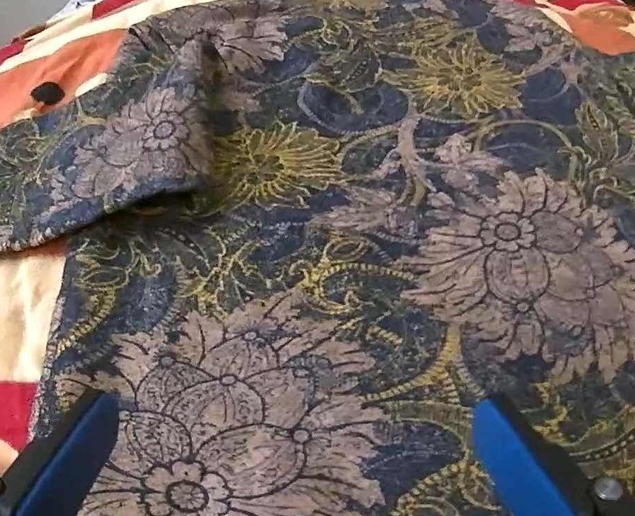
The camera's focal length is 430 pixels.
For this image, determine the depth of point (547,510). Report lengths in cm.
The camera sees point (547,510) at a depth of 6.7 centimeters.
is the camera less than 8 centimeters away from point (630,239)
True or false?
False
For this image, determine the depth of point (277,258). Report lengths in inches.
From the lens, point (277,258) is about 7.9 inches away.
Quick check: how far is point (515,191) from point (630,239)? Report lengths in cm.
Measured in 3D, the distance from point (515,191) to point (630,239) is 7.7 centimeters.
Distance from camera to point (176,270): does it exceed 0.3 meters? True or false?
False
